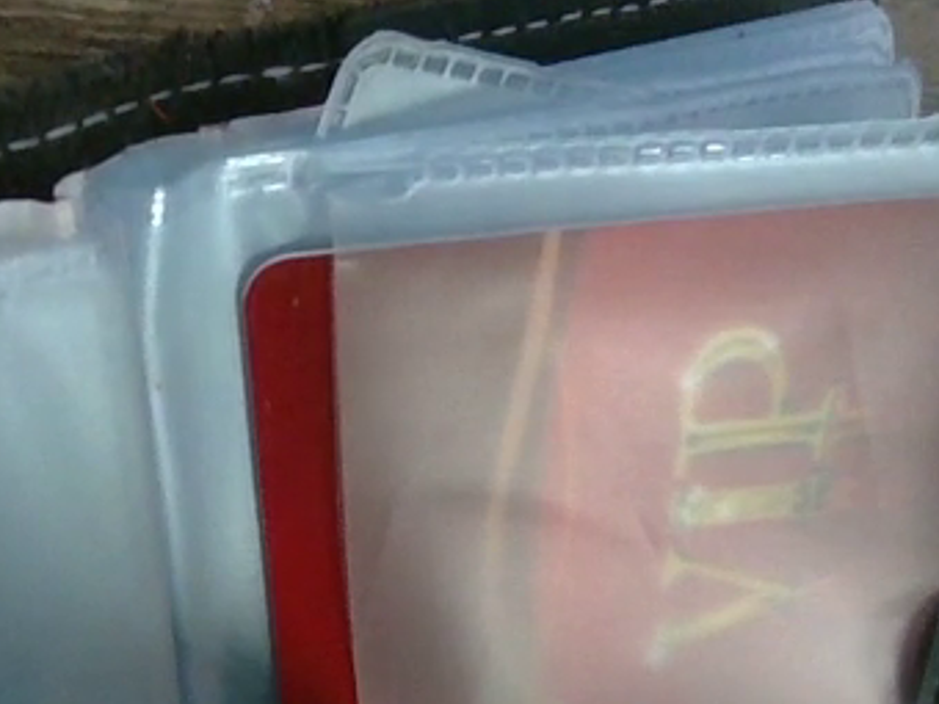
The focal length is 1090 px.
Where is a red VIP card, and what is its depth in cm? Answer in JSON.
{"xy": [620, 492], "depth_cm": 7.8}
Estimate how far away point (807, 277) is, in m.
0.071
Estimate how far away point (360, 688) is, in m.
0.082
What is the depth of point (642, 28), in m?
0.083
